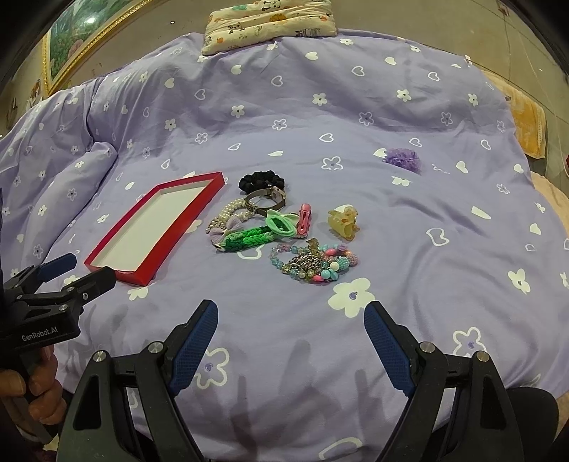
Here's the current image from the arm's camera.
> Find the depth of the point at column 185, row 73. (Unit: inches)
19.0
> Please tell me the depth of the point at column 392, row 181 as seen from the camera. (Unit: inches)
13.3
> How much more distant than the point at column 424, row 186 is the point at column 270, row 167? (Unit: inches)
4.9
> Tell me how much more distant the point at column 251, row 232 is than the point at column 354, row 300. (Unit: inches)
4.0
